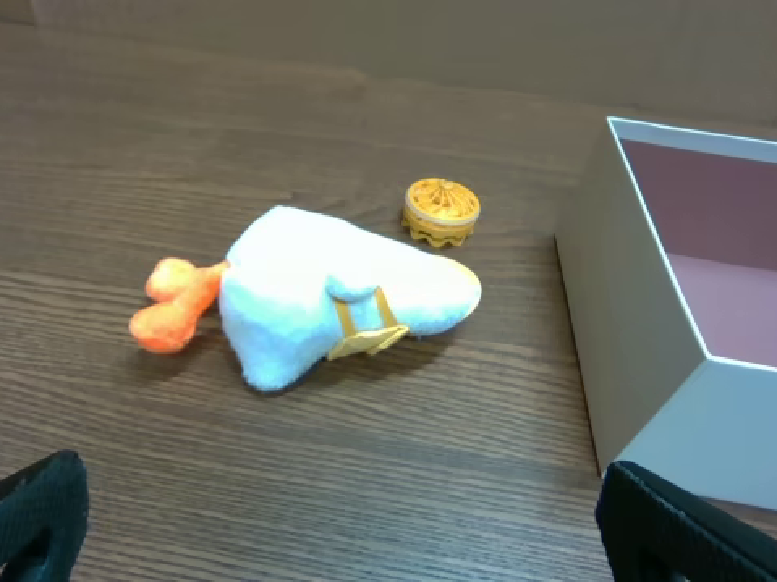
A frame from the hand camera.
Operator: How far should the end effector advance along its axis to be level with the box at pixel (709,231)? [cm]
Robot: 27.0
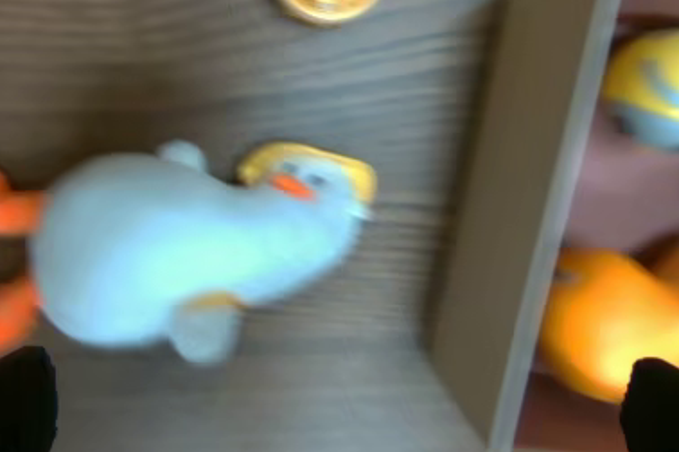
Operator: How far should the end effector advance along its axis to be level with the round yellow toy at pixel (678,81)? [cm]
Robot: 16.9
